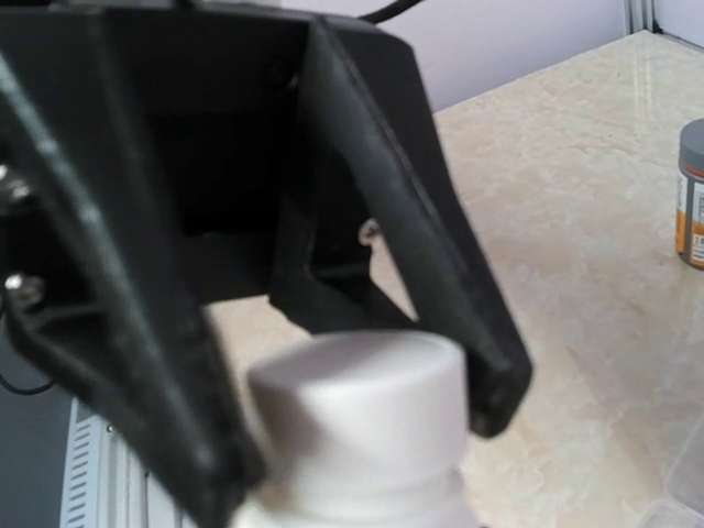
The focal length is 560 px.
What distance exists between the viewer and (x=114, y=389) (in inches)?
2.82

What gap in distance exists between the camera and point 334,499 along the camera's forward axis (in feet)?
0.219

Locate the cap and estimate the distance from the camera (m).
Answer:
(352,396), 0.066 m

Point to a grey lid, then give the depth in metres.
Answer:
(693, 147), 0.343 metres

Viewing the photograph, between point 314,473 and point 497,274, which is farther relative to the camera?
point 497,274

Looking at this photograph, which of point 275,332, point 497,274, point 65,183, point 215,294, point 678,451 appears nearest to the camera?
point 65,183

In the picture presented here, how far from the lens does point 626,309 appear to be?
39.7 centimetres

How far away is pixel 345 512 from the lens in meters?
0.066

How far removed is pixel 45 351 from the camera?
8.9cm

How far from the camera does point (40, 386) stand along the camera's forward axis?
555 millimetres

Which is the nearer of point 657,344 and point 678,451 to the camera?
point 678,451

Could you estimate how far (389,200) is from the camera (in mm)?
90

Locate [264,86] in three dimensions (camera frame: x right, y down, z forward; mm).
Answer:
(-17, -36, 109)

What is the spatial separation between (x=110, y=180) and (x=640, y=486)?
1.130ft

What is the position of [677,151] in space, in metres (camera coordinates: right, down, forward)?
(0.330, -0.113, 0.507)

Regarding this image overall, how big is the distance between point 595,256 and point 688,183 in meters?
0.106

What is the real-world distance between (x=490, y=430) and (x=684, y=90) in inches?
26.11

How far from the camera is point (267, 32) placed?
0.103m

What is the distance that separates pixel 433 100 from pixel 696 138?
17.82 inches
